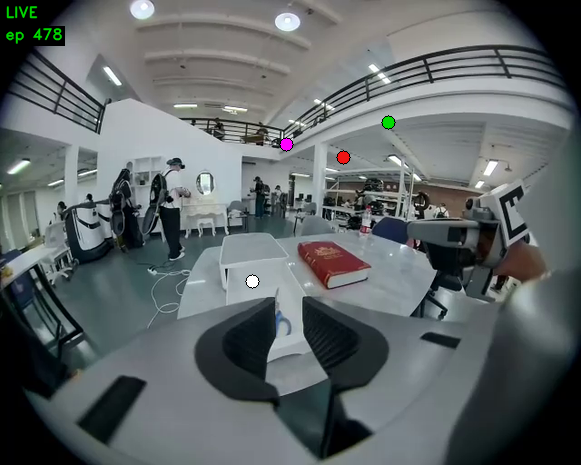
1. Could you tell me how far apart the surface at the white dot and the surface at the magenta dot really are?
4.95 meters
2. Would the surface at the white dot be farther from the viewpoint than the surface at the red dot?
No
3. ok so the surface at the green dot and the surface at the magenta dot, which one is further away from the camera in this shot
The surface at the magenta dot
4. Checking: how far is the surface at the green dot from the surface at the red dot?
2.88 meters
